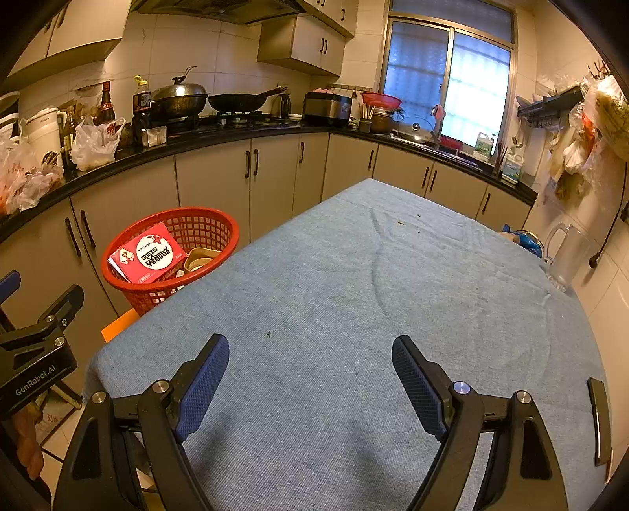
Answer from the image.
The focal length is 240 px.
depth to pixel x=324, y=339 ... 203 mm.
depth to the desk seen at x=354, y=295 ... 254 mm.
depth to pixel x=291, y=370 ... 175 mm.
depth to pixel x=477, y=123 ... 1346 mm.
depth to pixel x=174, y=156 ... 660 mm.
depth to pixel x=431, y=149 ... 1296 mm.
